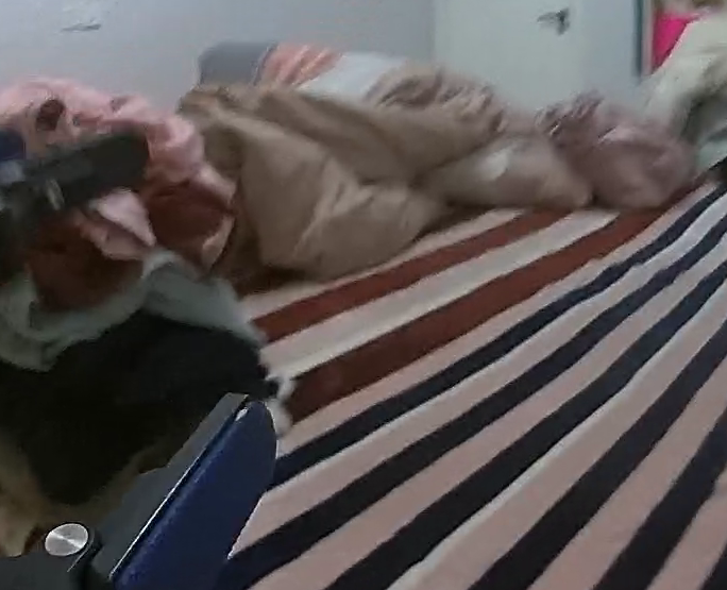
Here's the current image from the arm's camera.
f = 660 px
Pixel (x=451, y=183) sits 1213 mm from the camera.
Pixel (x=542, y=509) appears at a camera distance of 436 mm.
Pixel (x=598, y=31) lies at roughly 2981 mm from the camera.
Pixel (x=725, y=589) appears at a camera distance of 325 mm.
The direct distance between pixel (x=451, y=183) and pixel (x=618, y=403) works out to 724 mm.
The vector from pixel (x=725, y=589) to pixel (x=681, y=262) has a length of 665 mm.
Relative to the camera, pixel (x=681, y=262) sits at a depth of 889 mm.
